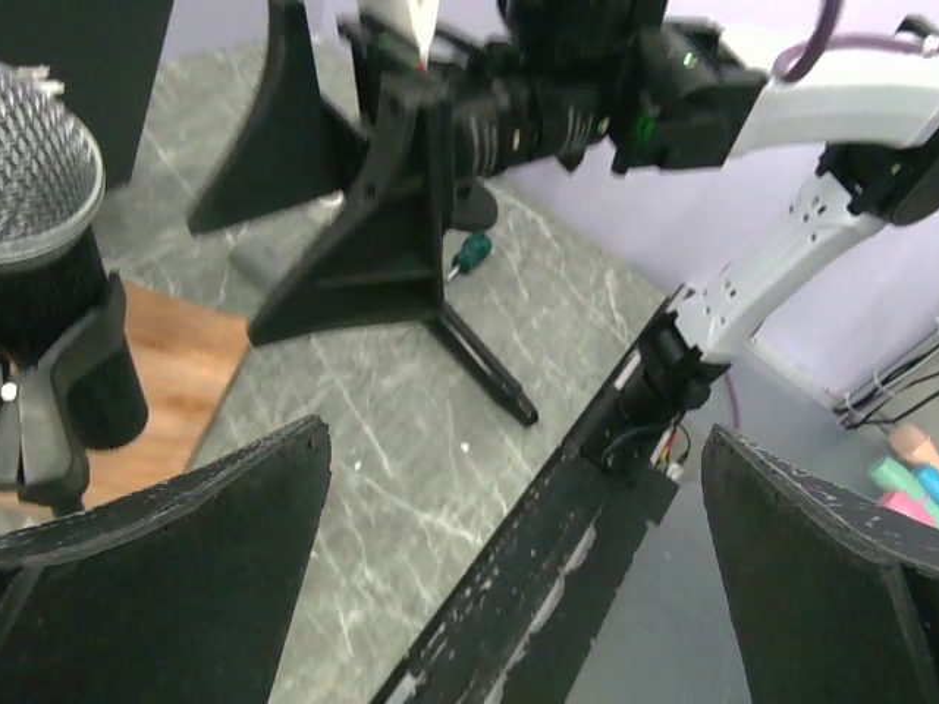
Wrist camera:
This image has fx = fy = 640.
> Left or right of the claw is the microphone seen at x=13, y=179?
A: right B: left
B
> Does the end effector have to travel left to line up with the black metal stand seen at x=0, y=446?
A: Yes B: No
A
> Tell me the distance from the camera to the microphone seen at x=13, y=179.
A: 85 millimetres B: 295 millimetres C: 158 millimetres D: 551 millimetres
C
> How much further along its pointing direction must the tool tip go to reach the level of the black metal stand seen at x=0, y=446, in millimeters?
16 millimetres
